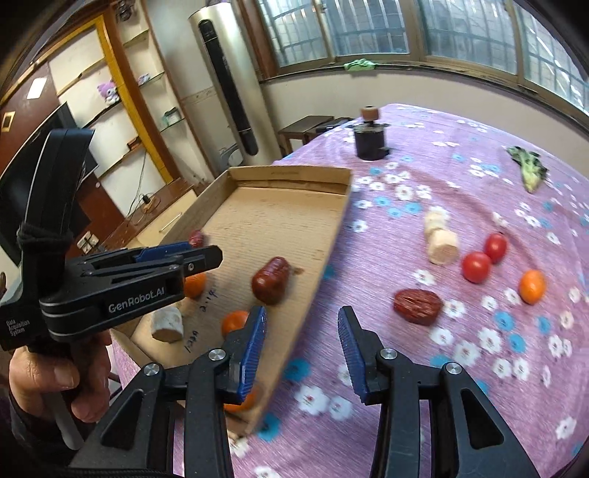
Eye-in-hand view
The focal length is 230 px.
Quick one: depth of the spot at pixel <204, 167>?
I'd estimate 72.4in.
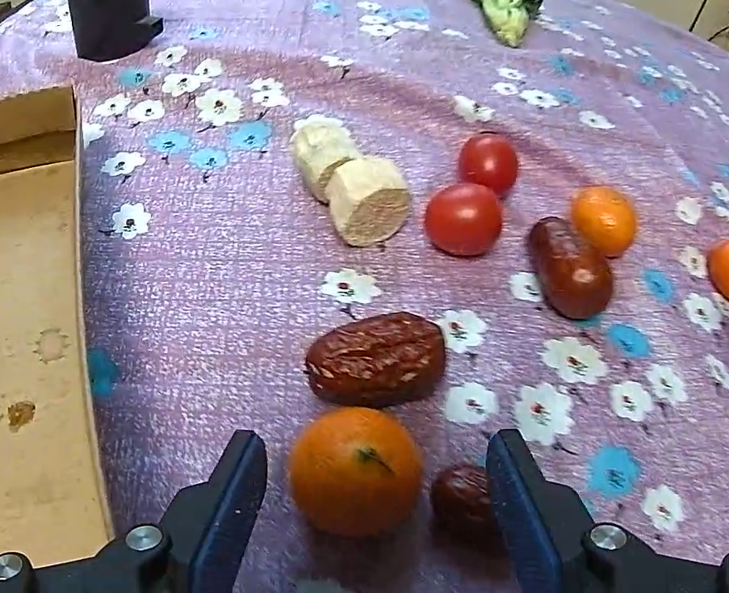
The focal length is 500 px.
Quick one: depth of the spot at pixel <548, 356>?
I'd estimate 7.1in.
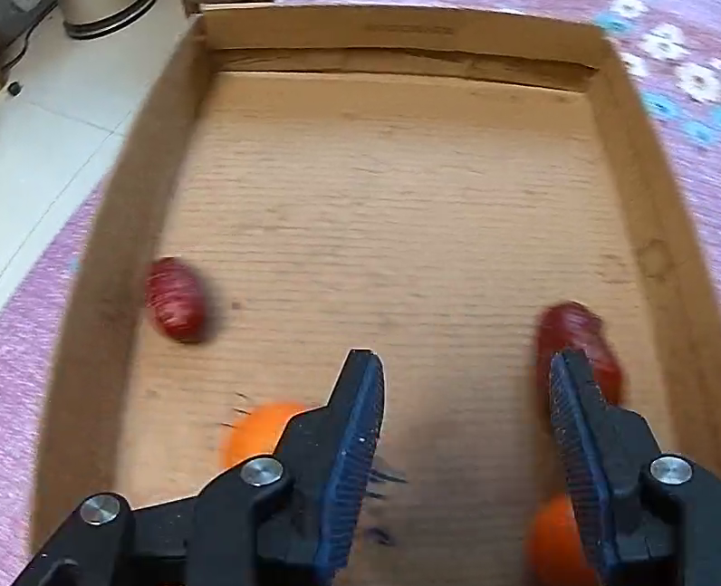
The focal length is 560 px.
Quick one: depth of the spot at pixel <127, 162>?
I'd estimate 7.6in.
